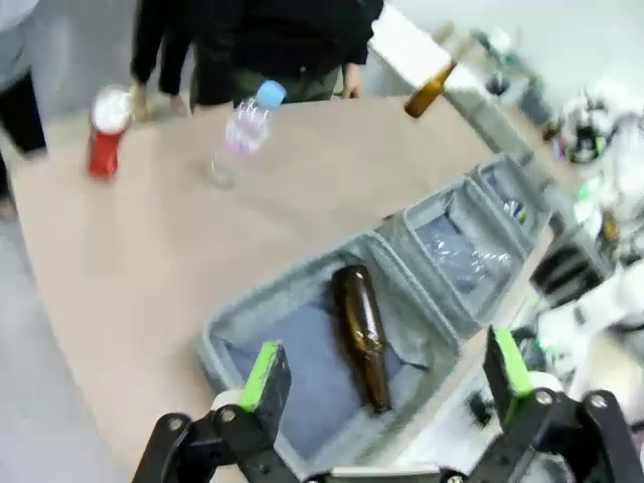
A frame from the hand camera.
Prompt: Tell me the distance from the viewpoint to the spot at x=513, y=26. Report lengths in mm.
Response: Approx. 2451 millimeters.

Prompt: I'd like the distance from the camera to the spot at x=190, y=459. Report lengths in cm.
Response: Approx. 8.5 centimeters.

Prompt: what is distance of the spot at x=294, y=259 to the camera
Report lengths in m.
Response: Approx. 0.517 meters.

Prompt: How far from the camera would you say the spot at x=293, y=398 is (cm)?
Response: Approx. 40.6 centimeters.

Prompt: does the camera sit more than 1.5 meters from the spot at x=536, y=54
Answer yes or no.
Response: Yes.

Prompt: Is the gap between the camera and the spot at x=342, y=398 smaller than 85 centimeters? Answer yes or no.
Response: Yes.

